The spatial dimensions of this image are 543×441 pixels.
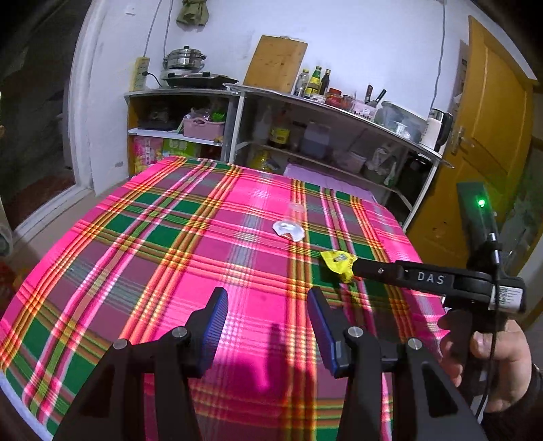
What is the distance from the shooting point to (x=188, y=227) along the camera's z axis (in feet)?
0.867

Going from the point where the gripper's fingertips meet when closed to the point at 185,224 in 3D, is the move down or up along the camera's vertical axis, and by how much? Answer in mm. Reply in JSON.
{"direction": "up", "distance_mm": 53}

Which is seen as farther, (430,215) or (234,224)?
(430,215)

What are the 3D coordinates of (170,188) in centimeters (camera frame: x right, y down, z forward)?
(-17.5, -8.7, 33.5)

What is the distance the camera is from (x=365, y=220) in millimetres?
398

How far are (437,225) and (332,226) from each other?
118.8 cm

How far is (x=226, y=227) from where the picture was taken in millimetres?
284

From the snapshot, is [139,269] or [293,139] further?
[293,139]

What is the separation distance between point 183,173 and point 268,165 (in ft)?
3.085

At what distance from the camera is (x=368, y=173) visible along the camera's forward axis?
112.6 centimetres

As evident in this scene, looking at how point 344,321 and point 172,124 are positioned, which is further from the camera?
point 172,124

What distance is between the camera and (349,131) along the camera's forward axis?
45.89 inches

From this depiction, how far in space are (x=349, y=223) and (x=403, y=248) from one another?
12.5 cm

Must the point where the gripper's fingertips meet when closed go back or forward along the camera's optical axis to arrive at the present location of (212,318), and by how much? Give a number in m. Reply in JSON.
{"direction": "back", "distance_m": 0.045}

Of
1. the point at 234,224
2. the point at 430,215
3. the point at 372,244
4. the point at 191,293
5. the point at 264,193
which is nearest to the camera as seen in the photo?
the point at 191,293

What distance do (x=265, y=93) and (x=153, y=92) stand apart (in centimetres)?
62.5

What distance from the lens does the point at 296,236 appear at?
0.296 metres

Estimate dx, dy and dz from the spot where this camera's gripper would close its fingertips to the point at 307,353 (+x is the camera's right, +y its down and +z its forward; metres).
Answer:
(0.035, 0.069, 0.034)

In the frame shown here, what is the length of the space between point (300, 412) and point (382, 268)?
0.139m

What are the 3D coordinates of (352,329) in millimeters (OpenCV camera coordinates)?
(34, 38, 75)

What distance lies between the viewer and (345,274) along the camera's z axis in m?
0.232

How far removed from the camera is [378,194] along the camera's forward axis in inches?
52.77

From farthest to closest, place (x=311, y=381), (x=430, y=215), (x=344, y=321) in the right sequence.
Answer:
(x=430, y=215)
(x=311, y=381)
(x=344, y=321)

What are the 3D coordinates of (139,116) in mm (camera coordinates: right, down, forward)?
(-810, -752, 956)

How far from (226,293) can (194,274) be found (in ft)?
0.355

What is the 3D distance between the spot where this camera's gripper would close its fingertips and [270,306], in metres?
0.076

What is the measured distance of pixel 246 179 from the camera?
1.382 ft
